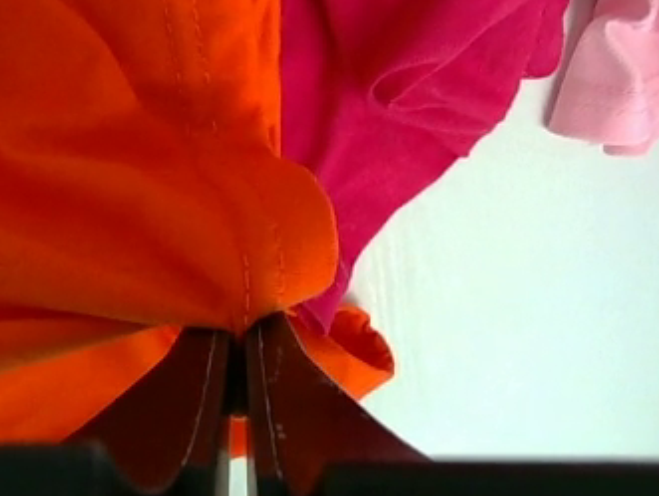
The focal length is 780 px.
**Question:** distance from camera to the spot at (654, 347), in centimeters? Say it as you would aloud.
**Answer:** Thirty-nine centimetres

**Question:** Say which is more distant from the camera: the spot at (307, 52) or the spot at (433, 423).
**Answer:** The spot at (433, 423)

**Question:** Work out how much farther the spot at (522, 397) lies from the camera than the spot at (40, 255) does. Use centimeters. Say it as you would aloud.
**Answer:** Twenty-one centimetres

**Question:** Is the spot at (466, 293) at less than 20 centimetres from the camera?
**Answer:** No

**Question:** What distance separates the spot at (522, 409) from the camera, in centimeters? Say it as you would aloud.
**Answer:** Thirty-six centimetres

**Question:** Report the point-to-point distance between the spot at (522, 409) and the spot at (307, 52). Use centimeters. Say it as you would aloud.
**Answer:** Twenty-one centimetres

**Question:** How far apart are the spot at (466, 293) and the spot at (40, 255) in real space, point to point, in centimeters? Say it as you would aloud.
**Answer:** Nineteen centimetres

